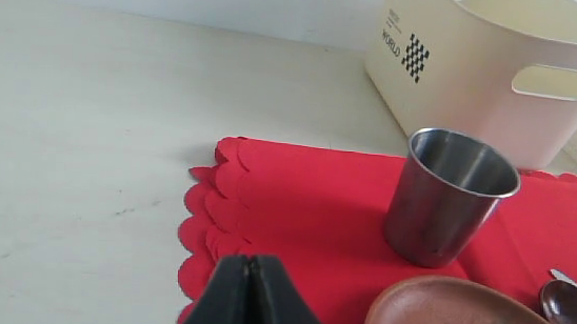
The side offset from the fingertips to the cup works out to 13 centimetres right.
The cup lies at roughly 33 centimetres from the camera.
